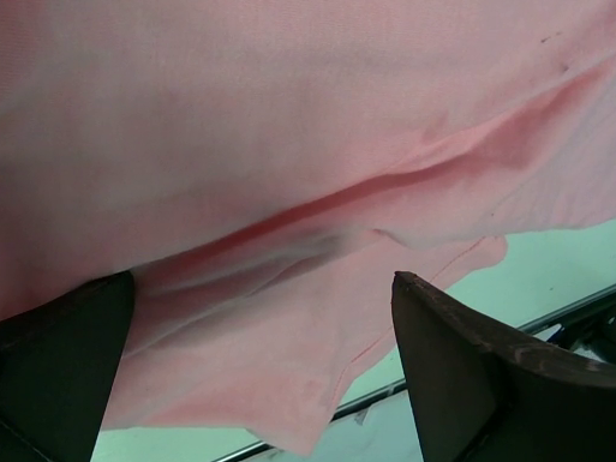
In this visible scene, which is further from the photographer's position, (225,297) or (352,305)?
(352,305)

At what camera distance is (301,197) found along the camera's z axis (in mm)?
157

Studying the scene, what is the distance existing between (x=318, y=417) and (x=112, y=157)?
0.211 metres

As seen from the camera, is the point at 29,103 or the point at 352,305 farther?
the point at 352,305

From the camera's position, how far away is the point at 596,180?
26.8 cm

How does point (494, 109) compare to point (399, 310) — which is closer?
point (399, 310)

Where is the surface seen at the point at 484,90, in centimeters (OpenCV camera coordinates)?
(6.2, -5.0, 17.1)

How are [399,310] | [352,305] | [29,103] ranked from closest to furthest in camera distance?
[29,103] < [399,310] < [352,305]

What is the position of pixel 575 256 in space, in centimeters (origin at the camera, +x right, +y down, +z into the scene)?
(19.5, 1.8, 35.5)

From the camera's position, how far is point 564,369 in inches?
2.96

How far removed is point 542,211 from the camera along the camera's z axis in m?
0.256

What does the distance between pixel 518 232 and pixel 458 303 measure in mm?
163

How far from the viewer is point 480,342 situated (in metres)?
0.090

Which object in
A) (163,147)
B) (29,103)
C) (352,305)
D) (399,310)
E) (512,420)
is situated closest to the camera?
(512,420)

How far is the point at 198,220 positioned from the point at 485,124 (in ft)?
0.385

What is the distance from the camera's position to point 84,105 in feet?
0.341

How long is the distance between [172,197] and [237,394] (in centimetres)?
12.2

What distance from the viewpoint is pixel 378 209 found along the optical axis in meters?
0.177

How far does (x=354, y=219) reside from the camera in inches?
6.79

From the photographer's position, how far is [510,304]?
13.82 inches

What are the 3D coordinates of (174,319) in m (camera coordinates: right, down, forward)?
(-0.046, 0.031, 0.161)

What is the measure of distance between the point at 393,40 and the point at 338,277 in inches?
3.89

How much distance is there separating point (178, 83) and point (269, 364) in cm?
14.3
